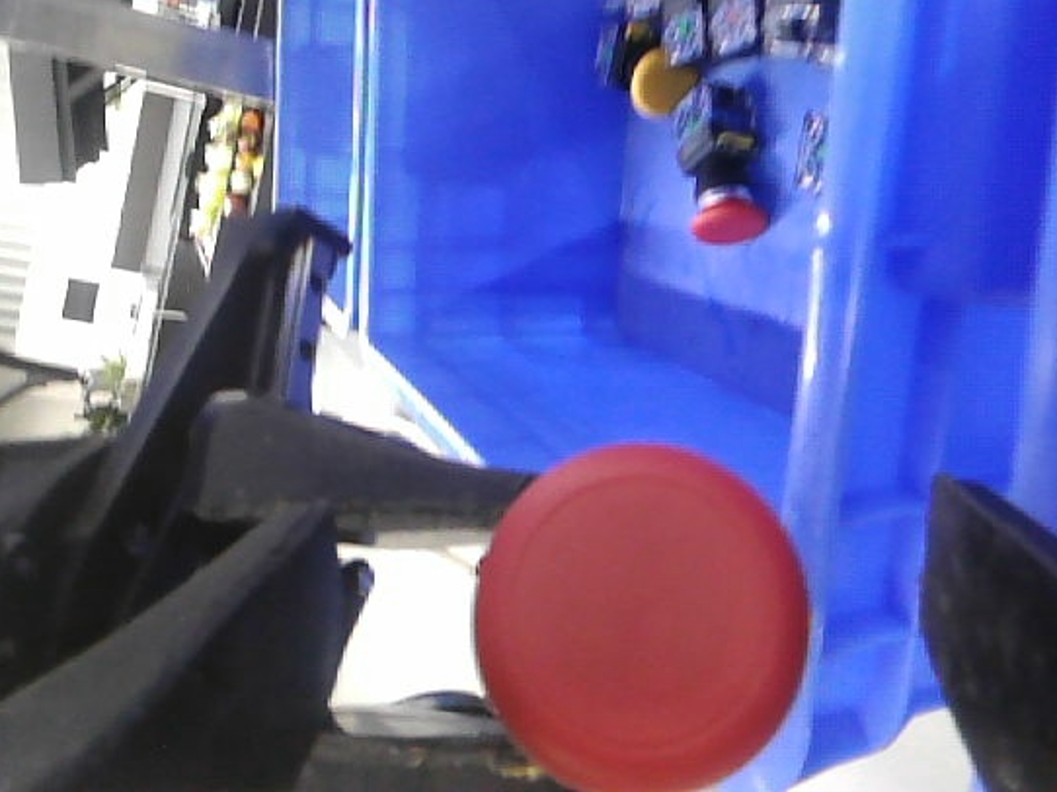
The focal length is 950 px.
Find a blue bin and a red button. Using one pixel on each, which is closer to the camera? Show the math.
Blue bin: pixel (859, 338), depth ≈ 16.9 cm
Red button: pixel (642, 605), depth ≈ 11.1 cm
Depths: 11.1 < 16.9
Closer to the camera: red button
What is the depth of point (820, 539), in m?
0.172
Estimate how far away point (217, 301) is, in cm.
19.5
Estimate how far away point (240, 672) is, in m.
0.090
